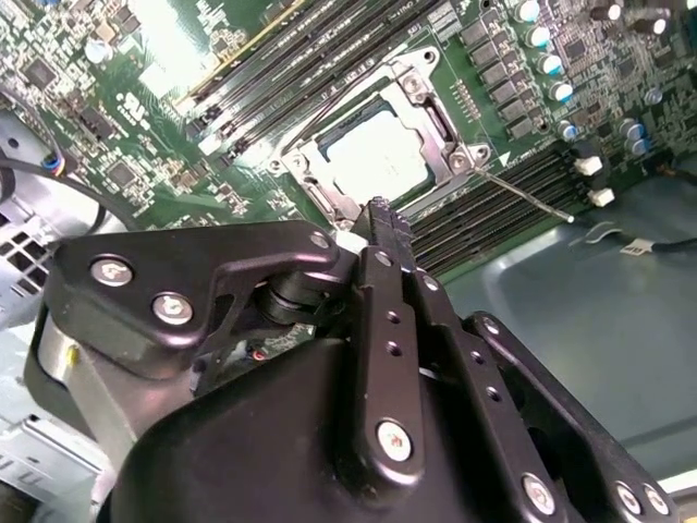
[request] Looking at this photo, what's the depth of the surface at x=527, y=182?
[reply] 23.0 centimeters
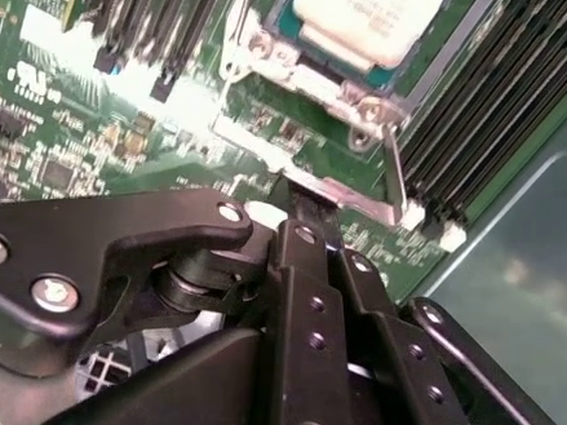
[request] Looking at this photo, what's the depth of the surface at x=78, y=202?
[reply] 8.9 centimeters
